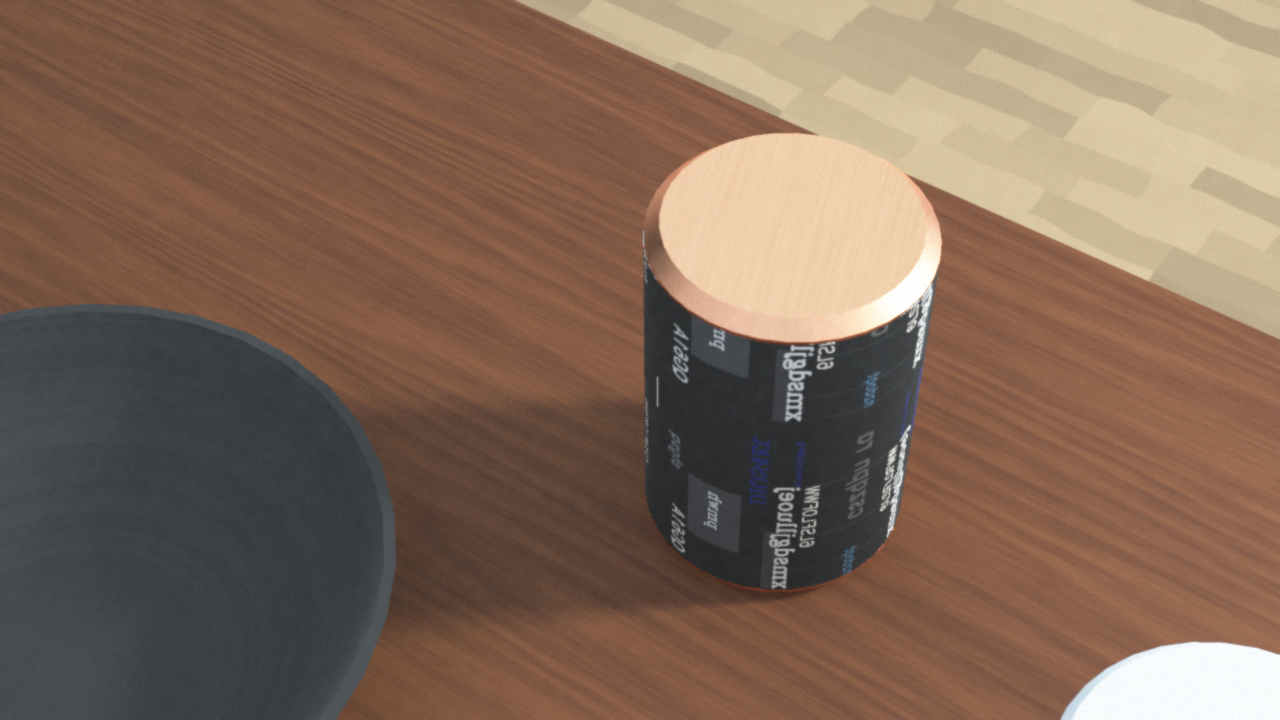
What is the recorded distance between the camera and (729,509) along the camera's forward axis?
48.3cm

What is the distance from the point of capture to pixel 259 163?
63.2cm

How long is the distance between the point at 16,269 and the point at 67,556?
0.413ft

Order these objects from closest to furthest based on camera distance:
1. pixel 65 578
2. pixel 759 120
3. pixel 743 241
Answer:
1. pixel 743 241
2. pixel 65 578
3. pixel 759 120

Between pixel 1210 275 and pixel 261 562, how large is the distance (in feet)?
4.24

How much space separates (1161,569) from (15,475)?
32.6 centimetres

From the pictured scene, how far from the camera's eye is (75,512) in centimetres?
52.3

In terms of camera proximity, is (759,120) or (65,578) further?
(759,120)

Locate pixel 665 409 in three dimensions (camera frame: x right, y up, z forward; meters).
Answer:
(0.007, -0.013, 0.475)

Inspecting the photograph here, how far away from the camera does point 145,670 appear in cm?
49.0

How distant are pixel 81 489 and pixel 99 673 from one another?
0.06 m

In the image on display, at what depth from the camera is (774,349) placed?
17.02 inches

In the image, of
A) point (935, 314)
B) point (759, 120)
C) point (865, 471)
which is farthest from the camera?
point (759, 120)

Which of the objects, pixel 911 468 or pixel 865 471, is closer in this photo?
pixel 865 471

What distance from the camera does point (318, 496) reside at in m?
0.50

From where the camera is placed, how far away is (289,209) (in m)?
0.62

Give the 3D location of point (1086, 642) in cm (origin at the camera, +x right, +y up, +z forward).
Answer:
(12.2, -7.7, 49.9)

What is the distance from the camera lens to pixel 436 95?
65.5 centimetres

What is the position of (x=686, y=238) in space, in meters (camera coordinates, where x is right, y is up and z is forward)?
(0.011, 0.030, 0.448)

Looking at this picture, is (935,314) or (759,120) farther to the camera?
(759,120)

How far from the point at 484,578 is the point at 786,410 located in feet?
0.38

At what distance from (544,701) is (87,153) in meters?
0.28

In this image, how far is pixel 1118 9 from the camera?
189.6 cm
